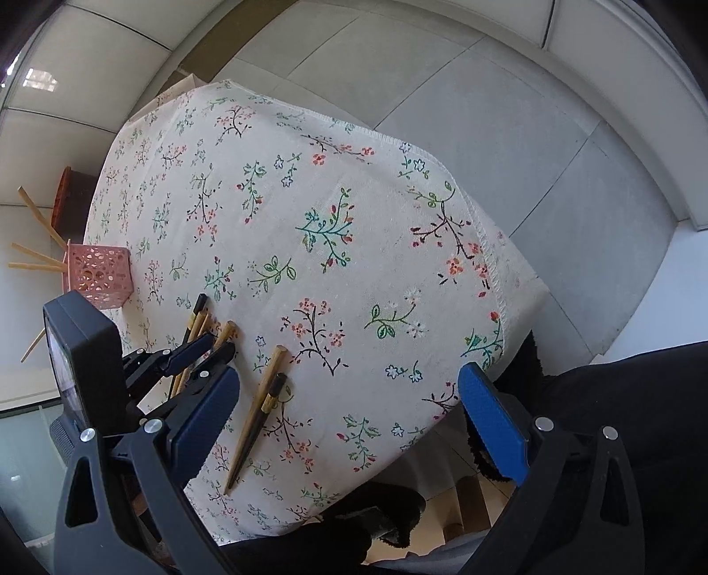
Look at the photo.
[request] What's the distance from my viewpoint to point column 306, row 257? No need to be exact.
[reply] 7 inches
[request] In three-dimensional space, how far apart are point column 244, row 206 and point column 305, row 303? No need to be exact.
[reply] 4 inches
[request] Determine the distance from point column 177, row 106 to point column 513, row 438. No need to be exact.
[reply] 18 inches
